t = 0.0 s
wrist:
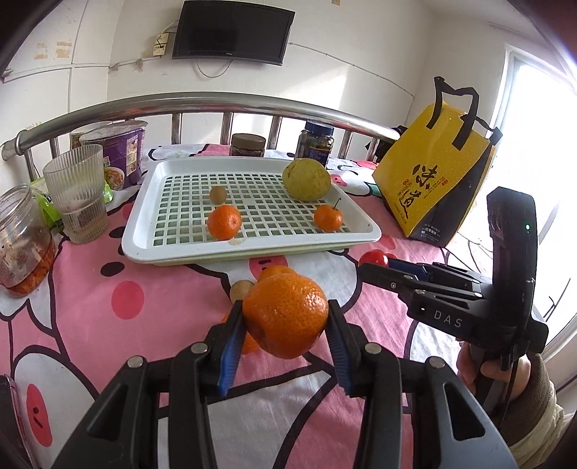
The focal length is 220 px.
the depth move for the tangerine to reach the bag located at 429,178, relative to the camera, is farther
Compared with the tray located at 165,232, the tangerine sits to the right in the photo.
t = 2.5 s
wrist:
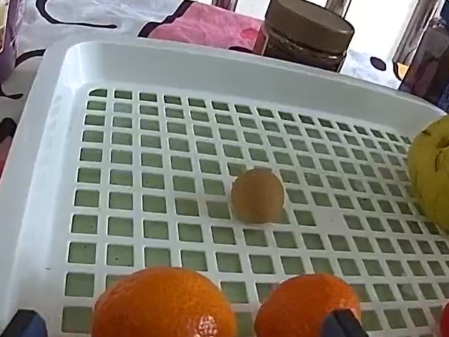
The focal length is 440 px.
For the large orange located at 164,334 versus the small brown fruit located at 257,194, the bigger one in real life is the large orange.
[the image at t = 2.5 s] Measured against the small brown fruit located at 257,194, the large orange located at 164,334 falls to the left in the image.
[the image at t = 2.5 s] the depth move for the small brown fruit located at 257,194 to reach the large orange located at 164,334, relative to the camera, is closer
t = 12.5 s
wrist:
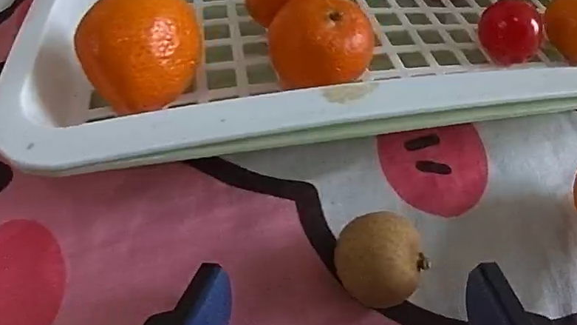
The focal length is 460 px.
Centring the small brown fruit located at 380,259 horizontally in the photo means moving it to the left.
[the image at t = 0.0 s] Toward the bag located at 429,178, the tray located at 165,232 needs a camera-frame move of 397 mm to the right, 107 mm up and 91 mm forward.
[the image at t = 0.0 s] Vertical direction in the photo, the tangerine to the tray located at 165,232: up.
